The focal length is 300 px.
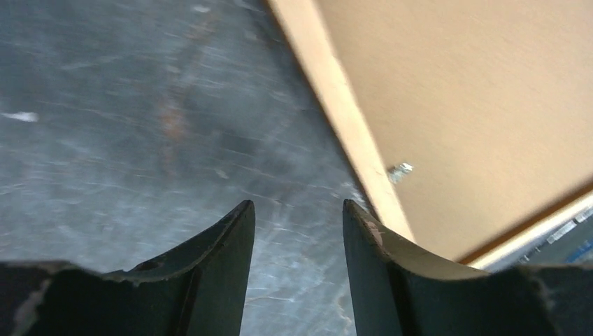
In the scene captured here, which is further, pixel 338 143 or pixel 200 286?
pixel 338 143

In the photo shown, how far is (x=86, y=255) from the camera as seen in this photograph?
6.47 inches

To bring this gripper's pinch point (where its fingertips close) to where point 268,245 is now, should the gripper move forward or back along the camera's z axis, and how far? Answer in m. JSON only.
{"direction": "forward", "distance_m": 0.049}

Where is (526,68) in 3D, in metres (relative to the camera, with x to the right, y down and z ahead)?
(0.132, -0.058, 0.175)

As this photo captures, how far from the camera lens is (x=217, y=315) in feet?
0.27

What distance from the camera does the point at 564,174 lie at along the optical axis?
24.1 cm

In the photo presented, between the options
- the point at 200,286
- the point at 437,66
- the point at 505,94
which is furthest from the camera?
the point at 505,94

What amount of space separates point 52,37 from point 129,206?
0.270 ft

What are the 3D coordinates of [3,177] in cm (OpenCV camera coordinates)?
(-13.2, 0.4, 13.3)

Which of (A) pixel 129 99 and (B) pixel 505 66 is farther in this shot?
(B) pixel 505 66

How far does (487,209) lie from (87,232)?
27.1 cm

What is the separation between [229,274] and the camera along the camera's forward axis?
94mm

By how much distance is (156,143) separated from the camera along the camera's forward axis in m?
0.14

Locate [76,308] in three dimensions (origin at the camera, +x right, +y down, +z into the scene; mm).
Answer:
(-27, 17, 36)

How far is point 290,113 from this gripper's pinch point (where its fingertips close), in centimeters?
4.7

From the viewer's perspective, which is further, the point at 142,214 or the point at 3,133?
the point at 142,214

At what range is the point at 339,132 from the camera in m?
0.16

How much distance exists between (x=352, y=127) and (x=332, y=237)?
88 millimetres

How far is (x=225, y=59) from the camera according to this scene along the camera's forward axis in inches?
5.25

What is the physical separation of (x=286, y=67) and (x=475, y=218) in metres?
0.20

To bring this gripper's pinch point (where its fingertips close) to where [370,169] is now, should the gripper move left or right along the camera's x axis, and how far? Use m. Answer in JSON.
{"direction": "right", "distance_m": 0.042}

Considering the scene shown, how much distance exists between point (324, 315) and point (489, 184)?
0.554 feet

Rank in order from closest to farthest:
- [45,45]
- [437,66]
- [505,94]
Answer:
[45,45]
[437,66]
[505,94]

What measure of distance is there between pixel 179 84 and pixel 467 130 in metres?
0.17

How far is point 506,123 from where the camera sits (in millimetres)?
194

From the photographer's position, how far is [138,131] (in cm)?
13.9

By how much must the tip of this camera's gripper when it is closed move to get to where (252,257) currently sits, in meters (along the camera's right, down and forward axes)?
(-0.030, 0.040, 0.051)
